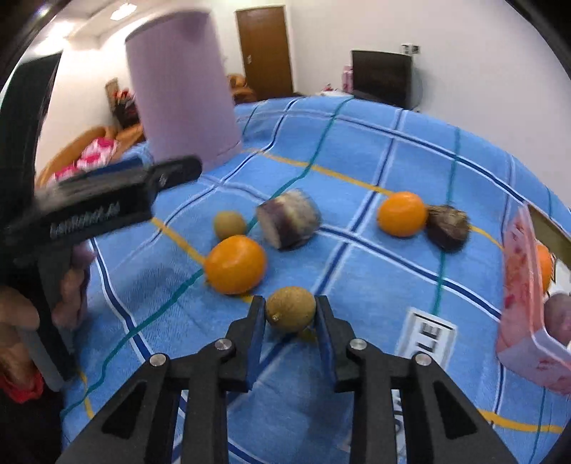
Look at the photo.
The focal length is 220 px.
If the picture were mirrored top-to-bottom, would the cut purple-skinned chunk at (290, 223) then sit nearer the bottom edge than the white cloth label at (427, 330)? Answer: Yes.
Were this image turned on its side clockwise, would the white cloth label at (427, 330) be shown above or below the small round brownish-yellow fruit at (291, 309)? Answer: Below.
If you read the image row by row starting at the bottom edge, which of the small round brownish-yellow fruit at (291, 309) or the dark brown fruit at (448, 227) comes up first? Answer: The small round brownish-yellow fruit.
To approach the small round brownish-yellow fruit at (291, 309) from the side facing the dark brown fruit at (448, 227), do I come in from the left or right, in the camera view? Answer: Right.
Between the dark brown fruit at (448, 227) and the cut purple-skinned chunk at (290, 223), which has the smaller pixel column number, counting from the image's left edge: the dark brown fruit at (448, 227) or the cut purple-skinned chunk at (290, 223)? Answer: The cut purple-skinned chunk.
